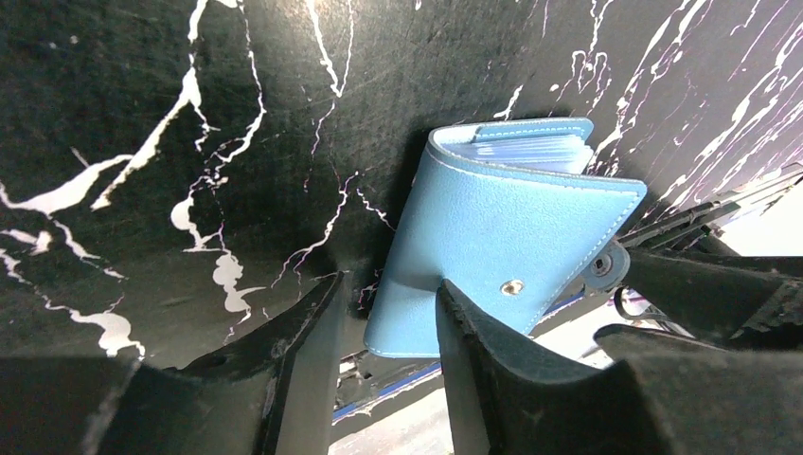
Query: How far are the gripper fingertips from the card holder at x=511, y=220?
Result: Around 49 mm, I'd say.
